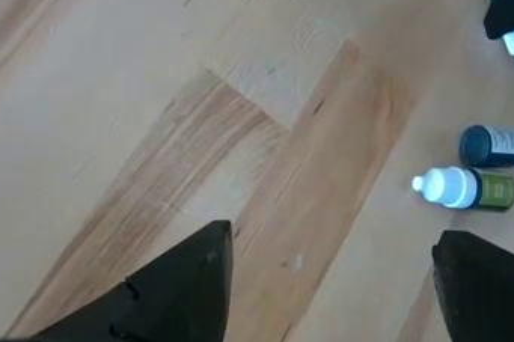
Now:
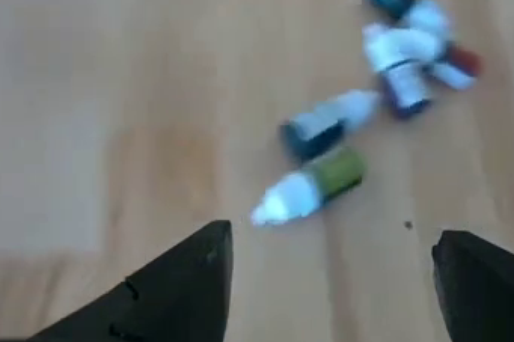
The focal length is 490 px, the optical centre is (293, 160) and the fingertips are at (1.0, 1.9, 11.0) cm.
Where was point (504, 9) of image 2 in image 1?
out of view
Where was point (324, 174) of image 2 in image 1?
[483, 186]
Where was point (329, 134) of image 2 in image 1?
[506, 158]
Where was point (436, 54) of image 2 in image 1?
out of view
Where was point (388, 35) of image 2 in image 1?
out of view
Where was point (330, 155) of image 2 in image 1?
[496, 175]
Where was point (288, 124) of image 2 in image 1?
[482, 129]
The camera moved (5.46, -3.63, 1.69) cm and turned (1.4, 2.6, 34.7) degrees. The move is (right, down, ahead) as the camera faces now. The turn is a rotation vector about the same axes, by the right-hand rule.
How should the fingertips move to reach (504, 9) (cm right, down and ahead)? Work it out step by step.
Same point in image 1: out of view, so can't triangulate
Estimated depth ~ 29.0 cm
Right of the camera = (x - centre x) * depth / focal length = (504 - 293) * 29.0 / 490 = 12.5 cm
Down from the camera = (y - centre y) * depth / focal length = (9 - 160) * 29.0 / 490 = -8.9 cm
From the fingertips = (right, down, depth) - fingertips = (12.5, -8.9, 29.0) - (1.0, 1.9, 11.0) = (11.5, -10.8, 18.0) cm
Between the fingers? no
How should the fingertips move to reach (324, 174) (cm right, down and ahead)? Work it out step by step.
Same point in image 1: (483, 186)
Lens distortion: small
With the camera's turn undone = (483, 186) rotated by (-1.4, -2.6, -34.7) degrees = (444, 92)
Disparity in x = 444 - 324 = 120 px
Pixels from centre = 444 - 293 = 151 px
Depth = (focal length * move right - pixels from centre * move ahead) / disparity = (490 * 5.46 - 151 * 1.69) / 120 = (2675.4 - 255.19) / 120 = 2420.21 / 120 = 20.2 cm
Right of the camera = (x - centre x) * depth / focal length = (324 - 293) * 20.2 / 490 = 1.3 cm
Down from the camera = (y - centre y) * depth / focal length = (174 - 160) * 20.2 / 490 = 0.6 cm
From the fingertips = (right, down, depth) - fingertips = (1.3, 0.6, 20.2) - (1.0, 1.9, 11.0) = (0.3, -1.3, 9.2) cm
Between the fingers? no
